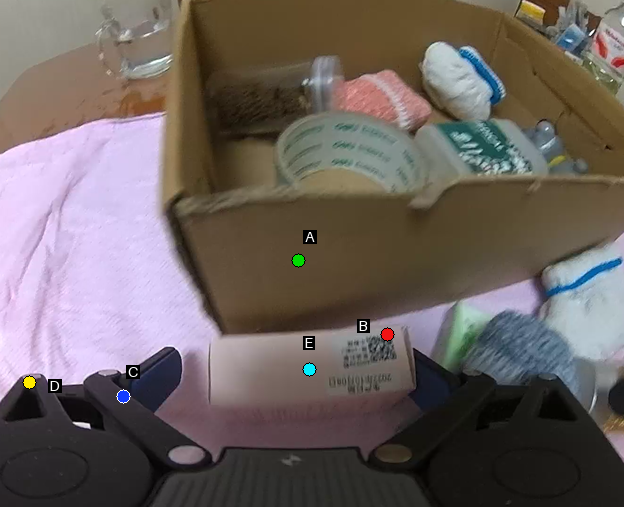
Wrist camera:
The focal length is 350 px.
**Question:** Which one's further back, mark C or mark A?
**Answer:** mark A

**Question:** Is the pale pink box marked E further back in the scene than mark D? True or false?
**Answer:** true

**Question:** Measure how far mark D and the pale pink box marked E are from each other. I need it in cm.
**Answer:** 9.1

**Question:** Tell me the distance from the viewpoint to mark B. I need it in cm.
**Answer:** 12.2

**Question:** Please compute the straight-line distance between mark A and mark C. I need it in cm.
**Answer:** 6.3

